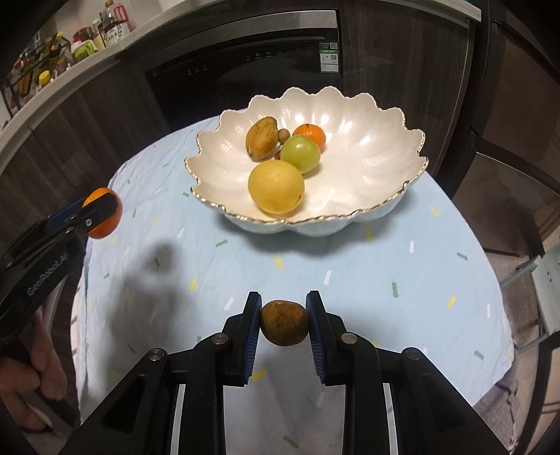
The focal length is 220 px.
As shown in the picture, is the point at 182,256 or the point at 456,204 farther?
the point at 456,204

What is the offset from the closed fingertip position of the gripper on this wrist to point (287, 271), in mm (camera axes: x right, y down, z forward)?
(3, -8, 78)

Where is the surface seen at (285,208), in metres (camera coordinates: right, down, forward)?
(0.002, -0.033, 0.210)

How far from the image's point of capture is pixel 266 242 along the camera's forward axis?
0.23 meters

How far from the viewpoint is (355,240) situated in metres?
0.21

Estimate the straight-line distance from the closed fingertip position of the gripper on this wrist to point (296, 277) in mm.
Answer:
74

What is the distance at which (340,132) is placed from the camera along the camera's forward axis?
0.969 ft

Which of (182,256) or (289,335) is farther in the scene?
(182,256)

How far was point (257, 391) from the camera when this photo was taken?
5.89 inches

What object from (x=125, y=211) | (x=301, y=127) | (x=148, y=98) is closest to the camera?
(x=301, y=127)

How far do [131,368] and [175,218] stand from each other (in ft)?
0.67

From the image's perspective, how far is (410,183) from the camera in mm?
164

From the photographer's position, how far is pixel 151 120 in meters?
0.57

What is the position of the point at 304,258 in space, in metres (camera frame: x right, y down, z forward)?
(0.021, 0.017, 0.211)

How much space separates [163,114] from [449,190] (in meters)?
0.97

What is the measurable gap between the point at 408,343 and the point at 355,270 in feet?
0.28

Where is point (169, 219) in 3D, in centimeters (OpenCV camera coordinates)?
(-15.7, -3.1, 26.8)

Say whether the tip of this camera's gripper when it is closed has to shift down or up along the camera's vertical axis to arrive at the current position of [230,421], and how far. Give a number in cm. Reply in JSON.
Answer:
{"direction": "down", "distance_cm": 12.0}

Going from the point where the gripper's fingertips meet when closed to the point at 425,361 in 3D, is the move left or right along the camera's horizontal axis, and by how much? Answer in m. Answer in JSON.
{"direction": "right", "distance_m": 0.049}

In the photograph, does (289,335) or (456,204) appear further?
(456,204)

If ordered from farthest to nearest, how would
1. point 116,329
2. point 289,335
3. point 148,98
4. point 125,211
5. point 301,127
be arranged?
point 148,98 > point 125,211 > point 301,127 > point 116,329 > point 289,335

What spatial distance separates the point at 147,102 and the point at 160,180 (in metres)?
0.48

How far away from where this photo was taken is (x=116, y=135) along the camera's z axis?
0.46 m

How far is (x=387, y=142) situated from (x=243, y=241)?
0.23m

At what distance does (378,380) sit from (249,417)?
14.8cm

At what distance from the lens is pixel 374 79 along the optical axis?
37.7 centimetres

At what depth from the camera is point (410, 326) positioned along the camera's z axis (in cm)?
15.8
